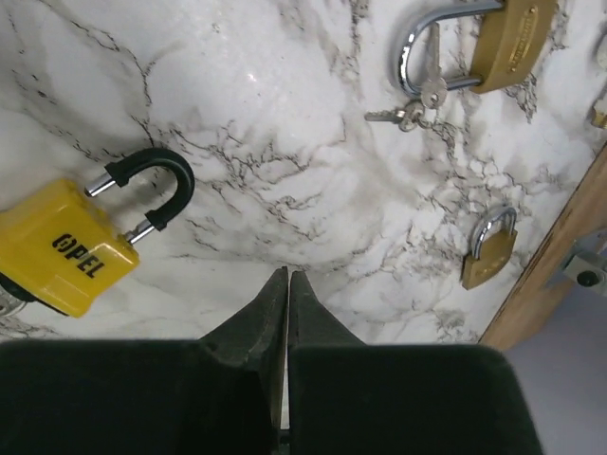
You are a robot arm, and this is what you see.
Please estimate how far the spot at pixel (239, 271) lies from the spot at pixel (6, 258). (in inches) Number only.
4.8

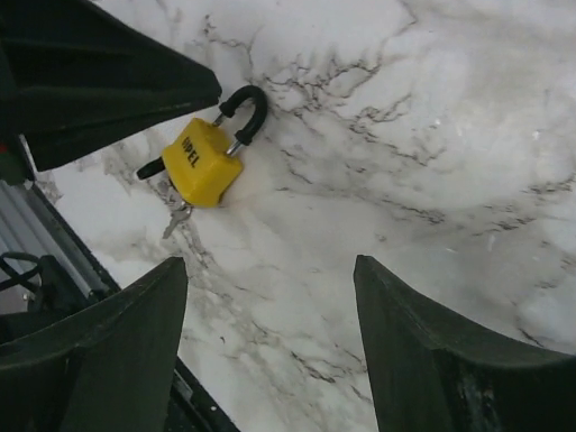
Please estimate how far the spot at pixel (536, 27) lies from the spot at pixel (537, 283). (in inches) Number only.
4.0

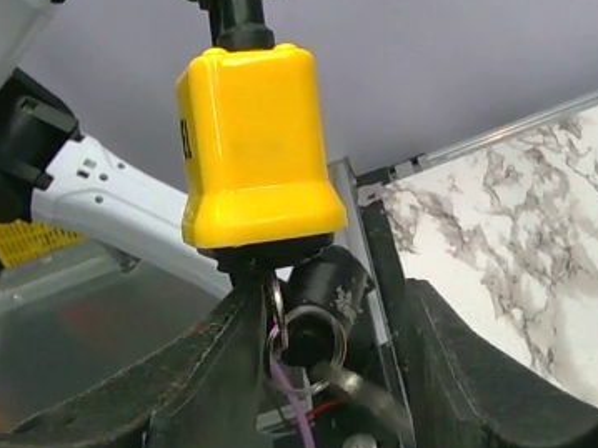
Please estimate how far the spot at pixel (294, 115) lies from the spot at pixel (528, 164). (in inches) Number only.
24.9

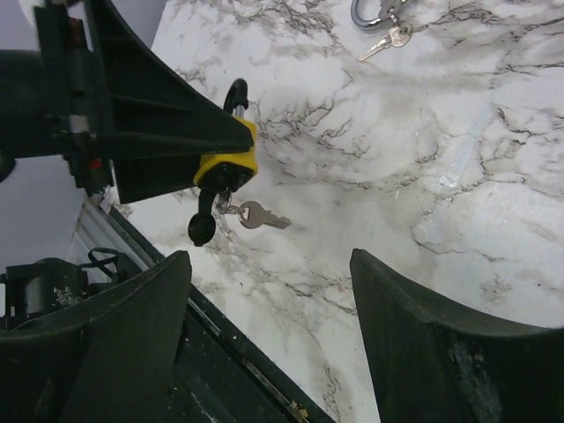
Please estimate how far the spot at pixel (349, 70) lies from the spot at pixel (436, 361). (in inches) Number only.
10.8

